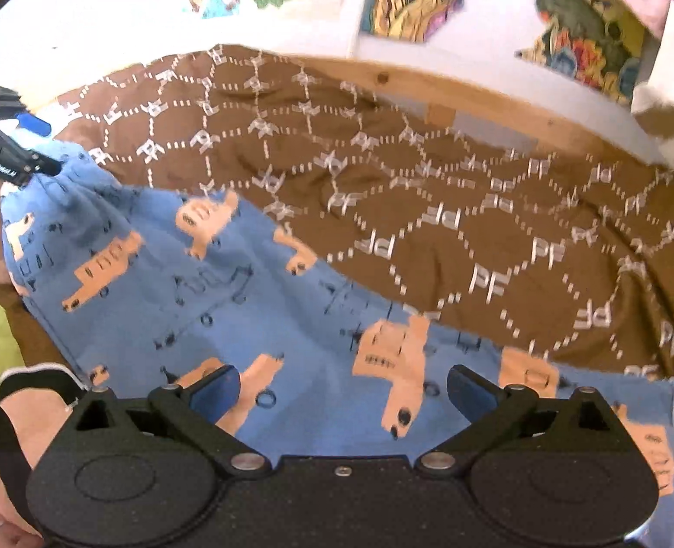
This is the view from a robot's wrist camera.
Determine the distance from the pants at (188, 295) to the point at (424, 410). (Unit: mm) approx 168mm
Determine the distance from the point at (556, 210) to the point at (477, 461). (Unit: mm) approx 362mm
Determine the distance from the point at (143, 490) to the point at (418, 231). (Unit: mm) approx 258mm
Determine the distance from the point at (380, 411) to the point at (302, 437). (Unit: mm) approx 40mm
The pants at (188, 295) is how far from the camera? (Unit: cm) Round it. It's 21cm away.
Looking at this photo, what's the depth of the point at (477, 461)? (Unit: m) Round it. Its depth is about 0.05m.
